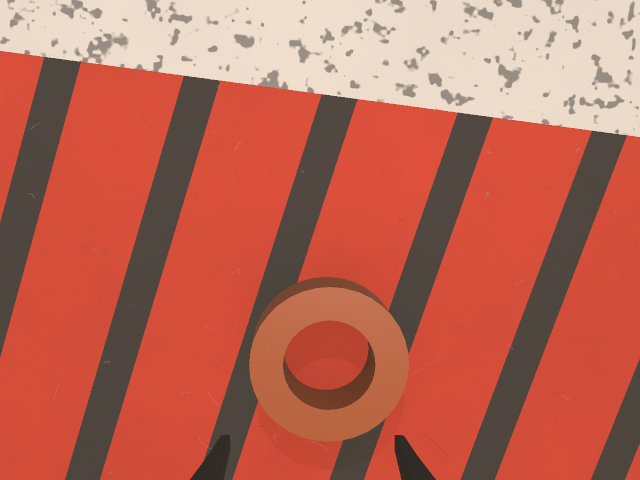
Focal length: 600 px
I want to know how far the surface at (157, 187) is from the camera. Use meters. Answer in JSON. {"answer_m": 0.217}
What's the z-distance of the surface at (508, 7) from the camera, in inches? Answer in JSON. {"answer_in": 8.5}
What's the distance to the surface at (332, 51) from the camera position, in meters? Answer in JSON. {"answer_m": 0.214}
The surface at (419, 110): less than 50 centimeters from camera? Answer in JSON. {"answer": true}
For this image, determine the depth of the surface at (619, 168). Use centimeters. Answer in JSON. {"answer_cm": 22.4}
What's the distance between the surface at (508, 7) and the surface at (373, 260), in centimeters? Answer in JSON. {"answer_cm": 10.1}
